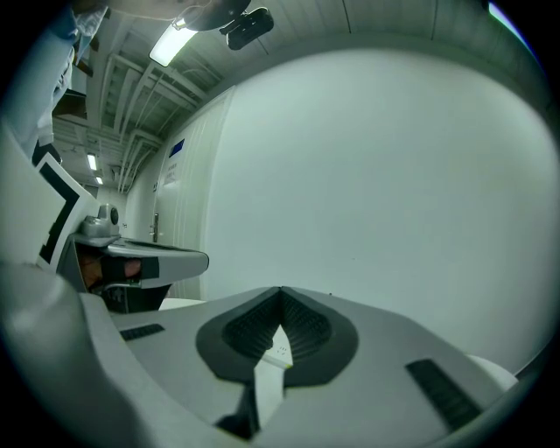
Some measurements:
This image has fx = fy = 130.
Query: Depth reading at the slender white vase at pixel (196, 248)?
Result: I can't spot any slender white vase.
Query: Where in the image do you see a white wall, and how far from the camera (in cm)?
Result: (375, 174), 29.8 cm
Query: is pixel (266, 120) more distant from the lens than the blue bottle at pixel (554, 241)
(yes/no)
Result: The camera can't see the blue bottle from here.
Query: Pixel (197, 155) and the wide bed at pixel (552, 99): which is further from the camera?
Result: I'd need a view that shows the wide bed, and this one doesn't.
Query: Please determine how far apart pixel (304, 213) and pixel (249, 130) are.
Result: I get 42.8 cm.
